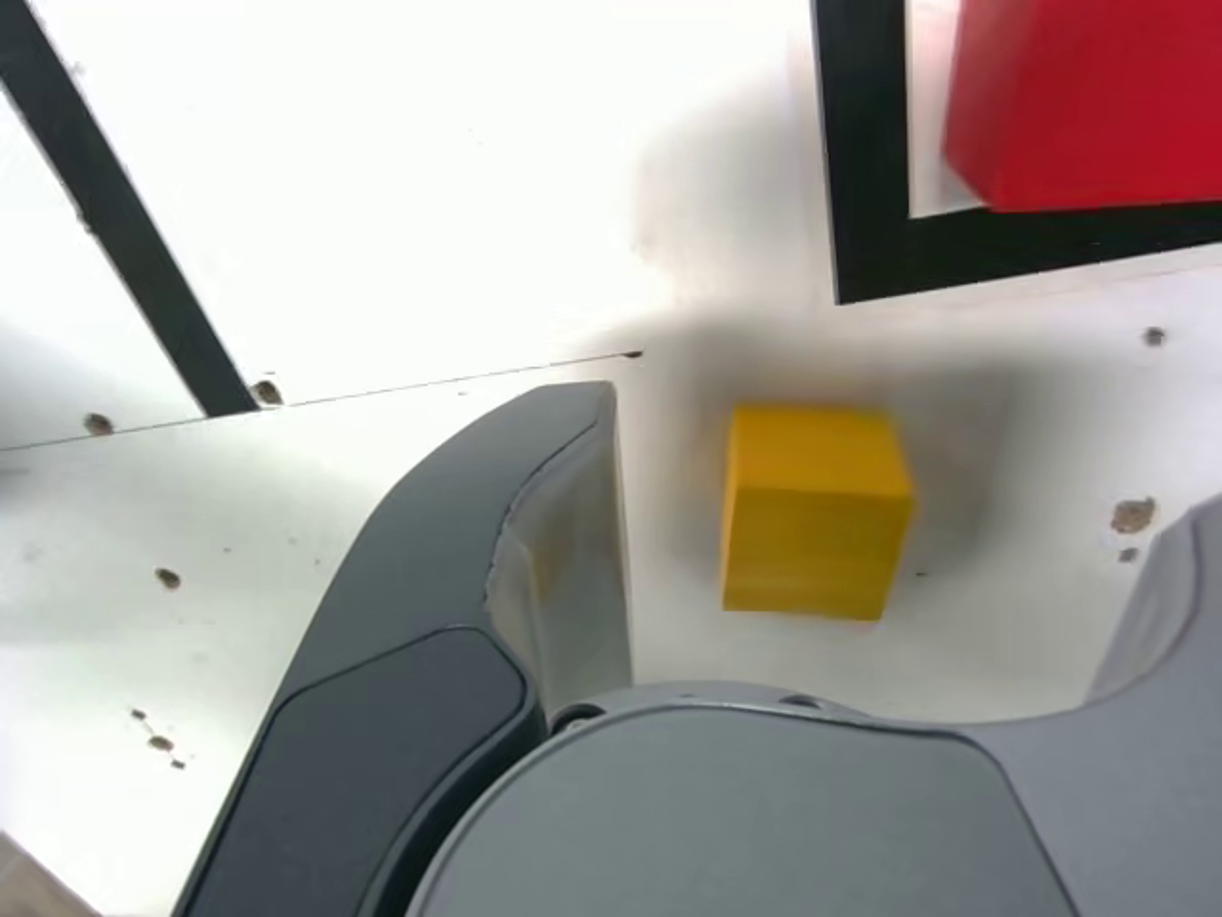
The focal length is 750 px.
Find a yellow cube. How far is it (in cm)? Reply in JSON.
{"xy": [821, 501], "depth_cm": 17.0}
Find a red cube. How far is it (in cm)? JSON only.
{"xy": [1083, 100], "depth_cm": 11.8}
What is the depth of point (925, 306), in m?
0.181
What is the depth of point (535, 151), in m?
0.173
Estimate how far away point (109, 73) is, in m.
0.176
